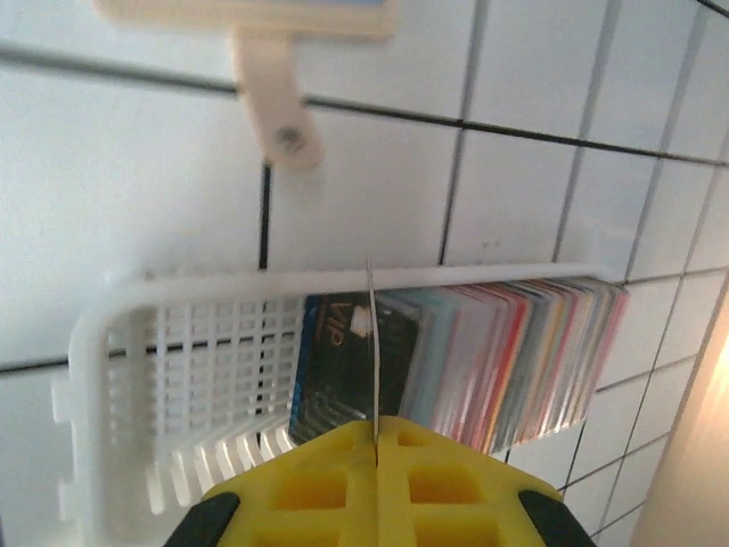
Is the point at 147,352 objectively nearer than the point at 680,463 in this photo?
Yes

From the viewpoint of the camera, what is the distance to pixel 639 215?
338 millimetres

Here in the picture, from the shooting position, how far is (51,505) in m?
0.17

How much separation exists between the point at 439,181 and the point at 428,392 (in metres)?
0.10

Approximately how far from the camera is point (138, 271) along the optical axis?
0.541ft

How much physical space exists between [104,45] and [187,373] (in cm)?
12.1

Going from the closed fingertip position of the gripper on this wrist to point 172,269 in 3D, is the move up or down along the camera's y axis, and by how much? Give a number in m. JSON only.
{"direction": "up", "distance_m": 0.038}

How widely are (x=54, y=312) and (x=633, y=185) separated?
0.35m

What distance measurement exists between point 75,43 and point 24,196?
0.163 feet

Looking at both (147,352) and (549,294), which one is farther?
(549,294)

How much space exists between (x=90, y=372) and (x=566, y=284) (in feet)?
0.70

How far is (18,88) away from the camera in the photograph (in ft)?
0.43

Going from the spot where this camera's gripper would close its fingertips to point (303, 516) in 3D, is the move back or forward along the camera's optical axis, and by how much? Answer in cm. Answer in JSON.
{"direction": "back", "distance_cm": 3.5}

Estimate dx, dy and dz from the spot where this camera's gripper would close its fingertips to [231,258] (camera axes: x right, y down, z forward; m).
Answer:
(-0.056, -0.043, 0.089)

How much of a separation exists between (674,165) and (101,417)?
401 millimetres

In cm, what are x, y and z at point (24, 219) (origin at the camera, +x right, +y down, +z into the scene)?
(-10.9, -1.9, 14.2)

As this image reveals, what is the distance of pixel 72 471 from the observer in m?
0.17

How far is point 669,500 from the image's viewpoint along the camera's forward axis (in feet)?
1.82

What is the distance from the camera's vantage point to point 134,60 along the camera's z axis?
0.475ft

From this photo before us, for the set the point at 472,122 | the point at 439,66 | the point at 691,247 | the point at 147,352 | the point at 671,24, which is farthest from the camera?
the point at 691,247

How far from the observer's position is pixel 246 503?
0.201ft

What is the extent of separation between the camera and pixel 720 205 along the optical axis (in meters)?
0.41

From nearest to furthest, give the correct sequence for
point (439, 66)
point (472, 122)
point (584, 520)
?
point (439, 66), point (472, 122), point (584, 520)

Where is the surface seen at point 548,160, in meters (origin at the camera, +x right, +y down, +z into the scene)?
(0.109, -0.070, 0.264)

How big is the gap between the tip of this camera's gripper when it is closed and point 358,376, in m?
0.09

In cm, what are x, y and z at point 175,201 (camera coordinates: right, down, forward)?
(-6.9, -2.8, 16.5)

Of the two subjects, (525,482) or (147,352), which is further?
(147,352)
